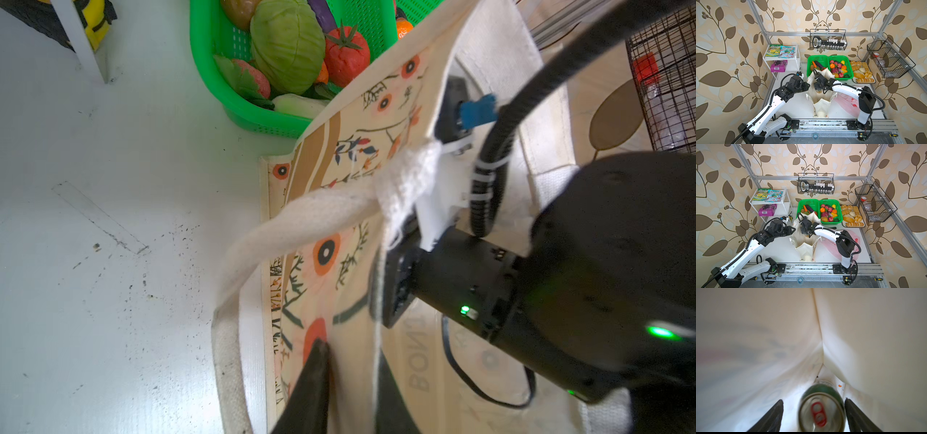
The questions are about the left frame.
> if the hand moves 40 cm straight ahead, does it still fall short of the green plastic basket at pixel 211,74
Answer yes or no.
no
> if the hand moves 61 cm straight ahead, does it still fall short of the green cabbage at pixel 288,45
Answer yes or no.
no
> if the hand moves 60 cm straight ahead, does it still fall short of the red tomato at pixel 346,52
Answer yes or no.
no
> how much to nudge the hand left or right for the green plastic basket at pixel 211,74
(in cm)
Just about 12.0 cm to the left.
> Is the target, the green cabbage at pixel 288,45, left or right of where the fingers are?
Left, judging by the image.
